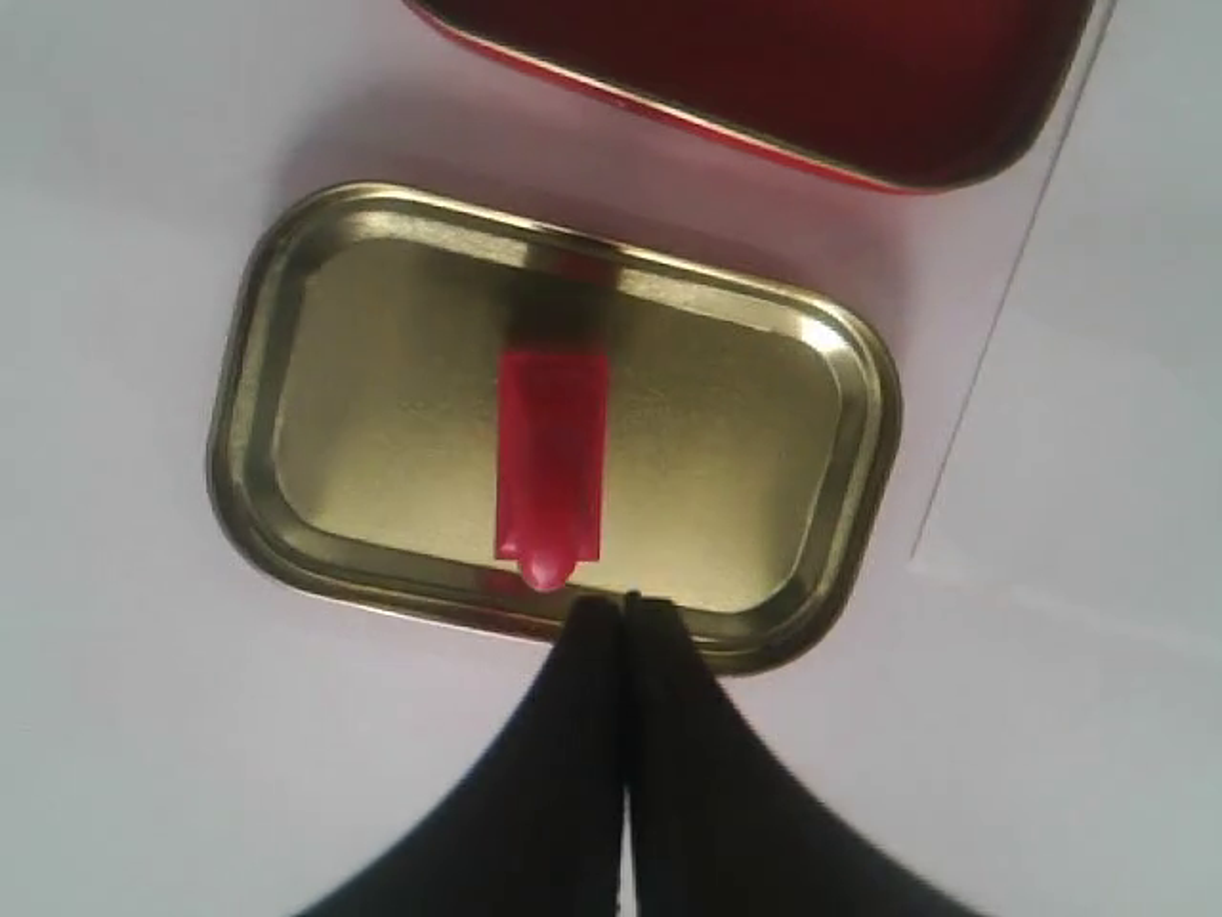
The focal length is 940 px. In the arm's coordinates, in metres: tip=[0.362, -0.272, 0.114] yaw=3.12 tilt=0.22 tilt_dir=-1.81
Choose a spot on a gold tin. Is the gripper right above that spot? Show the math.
Gold tin: pixel (753, 415)
Going straight down, the gripper lands at: (603, 549)
Gap right in the picture: about 0.034 m
Gap up in the picture: about 0.021 m
Picture right, in the arm's axes = (cos(yaw), sin(yaw)) = (cos(3.12), sin(3.12)) = (-1.000, 0.022)
Picture up, in the arm's axes = (-sin(yaw), cos(yaw)) = (-0.022, -1.000)
Move = gap right * picture right + gap up * picture up = 0.034 * (-1.000, 0.022) + 0.021 * (-0.022, -1.000) = (-0.034, -0.020) m
New position = tip + move = (0.362, -0.272) + (-0.034, -0.020) = (0.328, -0.292) m
Length of the move = sqrt((-0.034)^2 + (-0.020)^2) = 0.039 m
Lined up (within 0.02 m)? 0.039 >= 0.02, so no
